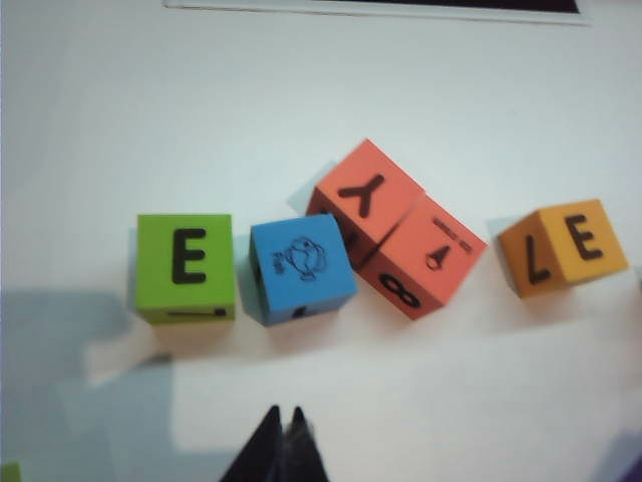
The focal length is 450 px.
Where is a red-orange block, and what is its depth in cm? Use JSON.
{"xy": [422, 263], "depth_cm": 26.8}
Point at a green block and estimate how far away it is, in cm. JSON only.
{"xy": [186, 261], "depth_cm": 24.2}
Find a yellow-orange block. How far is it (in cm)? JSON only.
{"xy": [565, 245], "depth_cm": 29.3}
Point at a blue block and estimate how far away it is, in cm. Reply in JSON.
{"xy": [304, 276], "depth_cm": 25.2}
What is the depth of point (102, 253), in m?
0.285
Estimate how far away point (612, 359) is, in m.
0.328
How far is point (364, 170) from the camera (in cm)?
28.2
